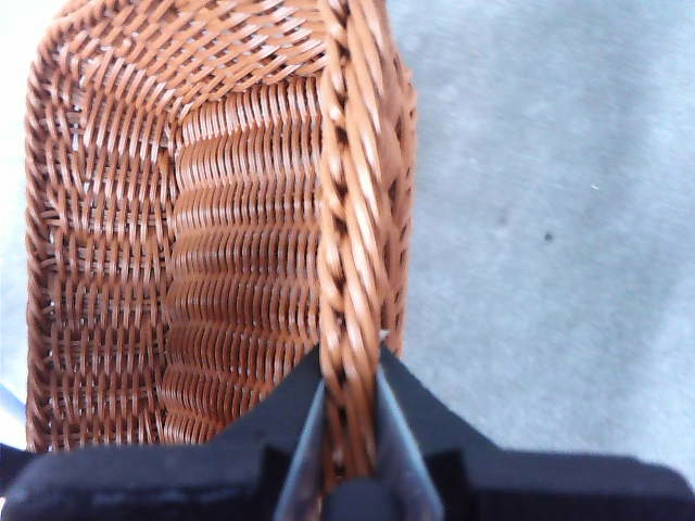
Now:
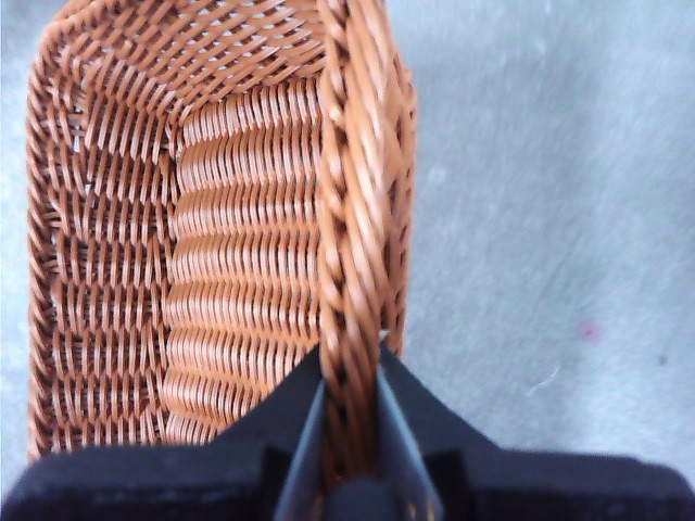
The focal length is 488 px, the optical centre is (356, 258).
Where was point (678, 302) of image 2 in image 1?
out of view
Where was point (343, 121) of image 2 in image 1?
moved
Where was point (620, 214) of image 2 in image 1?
out of view
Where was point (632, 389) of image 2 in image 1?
out of view
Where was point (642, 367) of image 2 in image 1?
out of view
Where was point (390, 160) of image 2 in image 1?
moved
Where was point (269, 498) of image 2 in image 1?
on the gripper
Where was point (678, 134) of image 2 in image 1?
out of view
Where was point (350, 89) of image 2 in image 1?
moved
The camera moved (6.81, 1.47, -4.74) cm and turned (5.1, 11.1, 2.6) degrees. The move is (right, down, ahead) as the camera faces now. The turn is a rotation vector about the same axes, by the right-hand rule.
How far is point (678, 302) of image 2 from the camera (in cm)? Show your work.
Match in image 1: out of view, so can't triangulate
Depth by eye ≈ 26.0 cm
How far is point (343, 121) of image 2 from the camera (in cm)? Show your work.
Match in image 1: it moved, so can't triangulate
Depth by eye ≈ 11.1 cm
